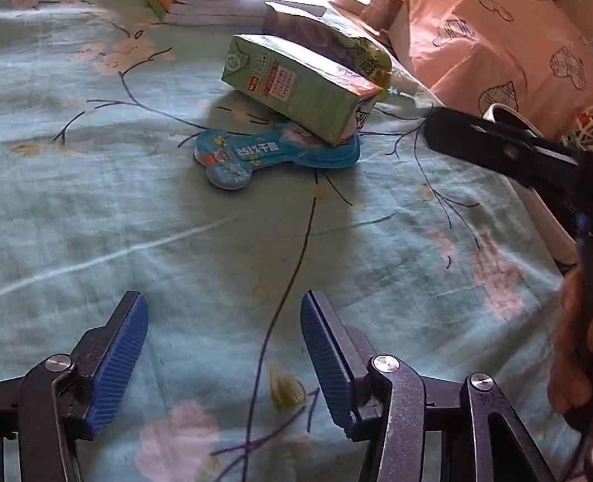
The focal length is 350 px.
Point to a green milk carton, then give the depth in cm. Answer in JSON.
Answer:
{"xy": [302, 88], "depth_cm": 17.0}

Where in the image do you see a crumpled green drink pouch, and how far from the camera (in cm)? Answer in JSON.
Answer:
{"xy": [327, 37], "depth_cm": 23.1}

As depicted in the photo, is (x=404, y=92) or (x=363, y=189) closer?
(x=363, y=189)

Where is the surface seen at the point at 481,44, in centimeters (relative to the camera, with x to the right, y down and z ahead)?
(69.0, -64.1, 94.3)

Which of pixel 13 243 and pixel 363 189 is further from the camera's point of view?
pixel 363 189

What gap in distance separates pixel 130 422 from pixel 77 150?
0.121 meters

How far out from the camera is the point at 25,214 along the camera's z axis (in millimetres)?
109

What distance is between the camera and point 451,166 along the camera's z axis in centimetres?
24.9

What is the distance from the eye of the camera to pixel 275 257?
0.149 metres

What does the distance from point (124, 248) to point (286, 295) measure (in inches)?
2.66

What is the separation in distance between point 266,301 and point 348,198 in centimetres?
7.8

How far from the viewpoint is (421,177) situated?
0.226 m

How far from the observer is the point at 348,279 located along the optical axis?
159 mm

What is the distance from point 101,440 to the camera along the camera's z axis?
85 millimetres

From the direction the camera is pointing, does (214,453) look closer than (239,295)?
Yes

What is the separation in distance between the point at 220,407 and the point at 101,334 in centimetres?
4.9

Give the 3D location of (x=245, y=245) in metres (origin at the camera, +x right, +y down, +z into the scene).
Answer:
(-0.022, 0.002, 0.146)

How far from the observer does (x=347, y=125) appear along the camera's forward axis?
6.75 inches

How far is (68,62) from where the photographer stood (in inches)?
6.18

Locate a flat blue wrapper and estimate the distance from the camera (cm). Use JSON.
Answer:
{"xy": [271, 158], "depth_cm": 16.9}
